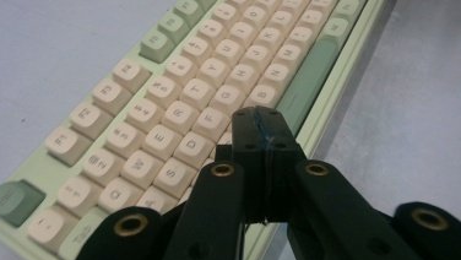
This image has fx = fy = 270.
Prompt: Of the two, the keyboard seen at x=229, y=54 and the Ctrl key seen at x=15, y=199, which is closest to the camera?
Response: Ctrl key

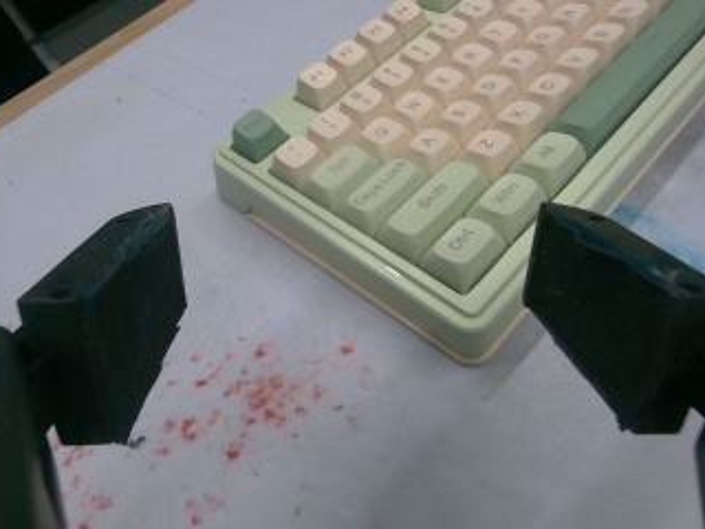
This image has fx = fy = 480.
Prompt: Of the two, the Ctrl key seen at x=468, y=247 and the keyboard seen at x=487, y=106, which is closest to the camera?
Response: Ctrl key

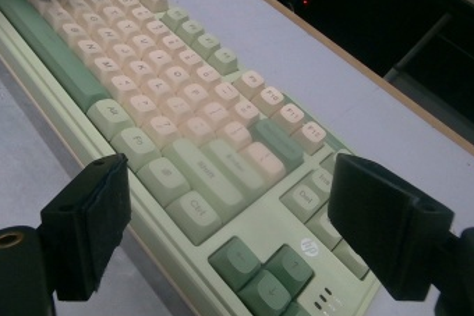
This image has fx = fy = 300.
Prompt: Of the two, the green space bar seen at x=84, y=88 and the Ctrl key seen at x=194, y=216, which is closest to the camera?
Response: Ctrl key

